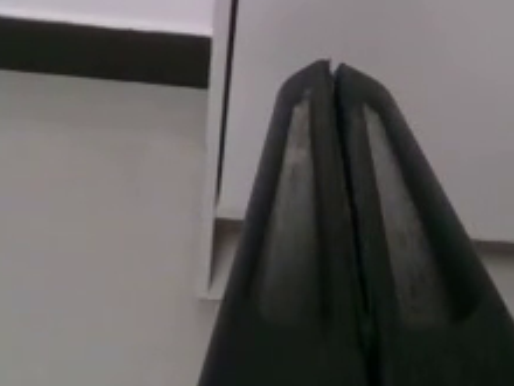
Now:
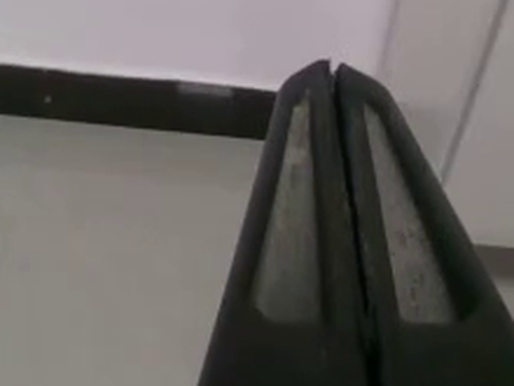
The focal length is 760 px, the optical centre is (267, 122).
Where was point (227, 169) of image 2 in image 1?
[54, 114]
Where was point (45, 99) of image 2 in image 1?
out of view
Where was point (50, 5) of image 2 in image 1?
out of view
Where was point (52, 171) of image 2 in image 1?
out of view
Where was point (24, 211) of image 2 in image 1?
out of view
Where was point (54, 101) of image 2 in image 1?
out of view
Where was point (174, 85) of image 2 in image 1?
out of view
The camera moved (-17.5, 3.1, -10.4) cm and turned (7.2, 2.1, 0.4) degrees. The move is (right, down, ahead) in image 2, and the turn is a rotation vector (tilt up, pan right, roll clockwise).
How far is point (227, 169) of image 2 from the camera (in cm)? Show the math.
Match in image 1: (54, 114)
Lens distortion: small
Without the rotation = (54, 114) rotated by (-7.2, -2.1, -0.4) degrees = (22, 212)
Shift in x = 22 − 227 = -205 px
Pixels from centre = 22 − 267 = -245 px
Depth = (focal length × move right − pixels from centre × move ahead) / shift = (760 × (-17.5) − (-245) × (-10.4)) / (-205) = (-13300 − 2548) / (-205) = -15848 / (-205) = 77.3 cm
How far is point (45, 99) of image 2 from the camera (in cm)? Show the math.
Match in image 1: out of view, so can't triangulate
Depth ≈ 76.6 cm
